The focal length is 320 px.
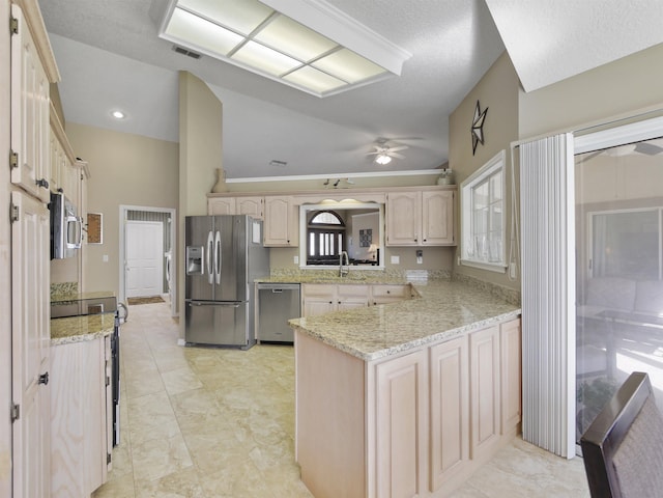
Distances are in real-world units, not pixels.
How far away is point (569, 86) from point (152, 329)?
221 inches

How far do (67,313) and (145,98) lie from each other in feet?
12.6

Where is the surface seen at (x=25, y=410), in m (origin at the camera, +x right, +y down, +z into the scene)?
(-0.96, 0.50, 1.01)

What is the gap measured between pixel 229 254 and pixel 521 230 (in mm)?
3122

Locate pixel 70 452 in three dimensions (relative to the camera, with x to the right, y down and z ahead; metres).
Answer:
(-1.19, 0.93, 1.48)

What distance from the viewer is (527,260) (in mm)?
2090

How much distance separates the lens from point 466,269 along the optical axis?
3646 millimetres

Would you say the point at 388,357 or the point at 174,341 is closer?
the point at 388,357

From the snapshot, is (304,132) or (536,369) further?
(304,132)

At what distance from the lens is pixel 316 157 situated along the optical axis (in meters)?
6.91

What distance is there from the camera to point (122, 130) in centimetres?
527

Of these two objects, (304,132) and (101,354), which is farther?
(304,132)

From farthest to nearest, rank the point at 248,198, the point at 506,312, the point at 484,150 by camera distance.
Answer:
the point at 248,198 → the point at 484,150 → the point at 506,312

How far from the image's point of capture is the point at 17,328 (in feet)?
3.11

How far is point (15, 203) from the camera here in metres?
0.94

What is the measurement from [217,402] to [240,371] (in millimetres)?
635

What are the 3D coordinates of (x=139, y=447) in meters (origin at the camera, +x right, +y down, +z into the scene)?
(-1.22, 1.25, 2.05)

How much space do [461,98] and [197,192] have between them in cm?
345

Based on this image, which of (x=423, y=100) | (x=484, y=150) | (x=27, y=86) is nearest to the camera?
(x=27, y=86)

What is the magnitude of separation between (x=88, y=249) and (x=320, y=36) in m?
4.69

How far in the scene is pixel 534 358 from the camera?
80.0 inches

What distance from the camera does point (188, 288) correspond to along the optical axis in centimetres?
407

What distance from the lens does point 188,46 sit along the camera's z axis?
2.92m
